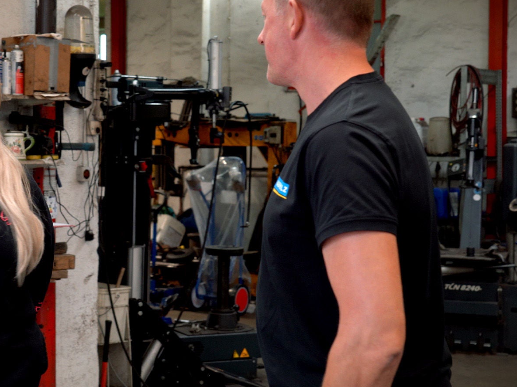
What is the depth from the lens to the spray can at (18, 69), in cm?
347.9
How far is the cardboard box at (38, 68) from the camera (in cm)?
348.2
